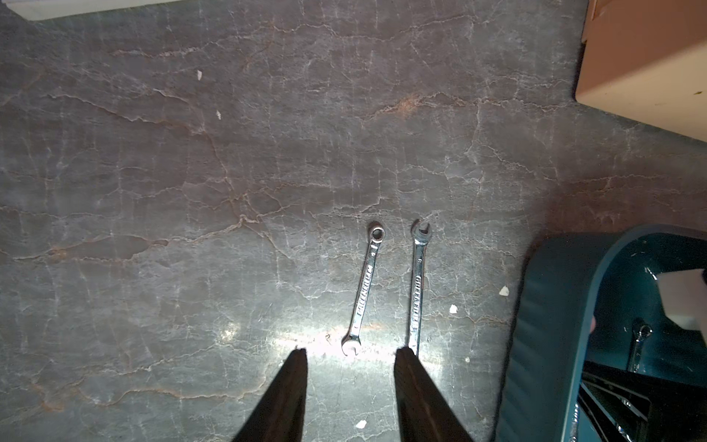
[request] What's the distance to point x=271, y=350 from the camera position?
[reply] 193 mm
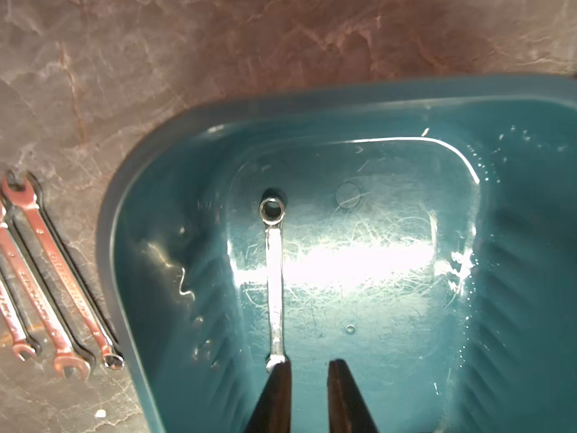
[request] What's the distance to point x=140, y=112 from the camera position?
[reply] 137 mm
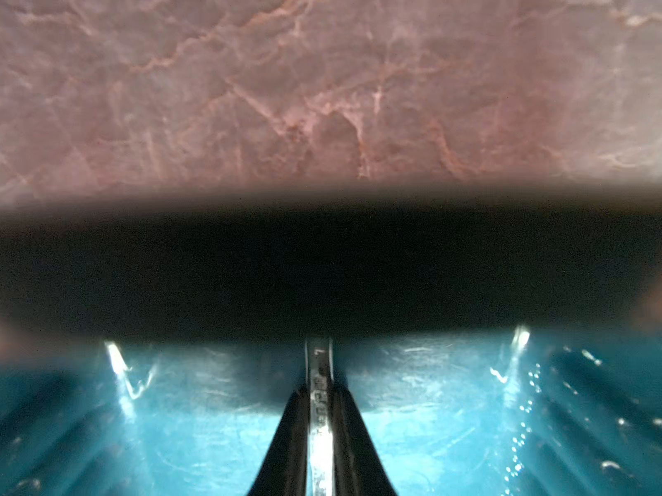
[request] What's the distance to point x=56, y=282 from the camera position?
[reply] 81 mm
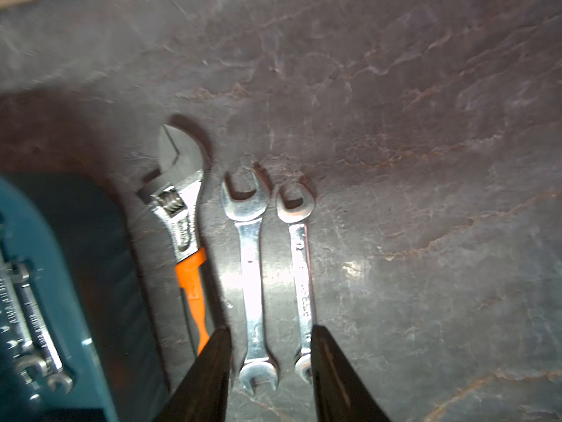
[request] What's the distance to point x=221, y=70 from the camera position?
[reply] 152 mm
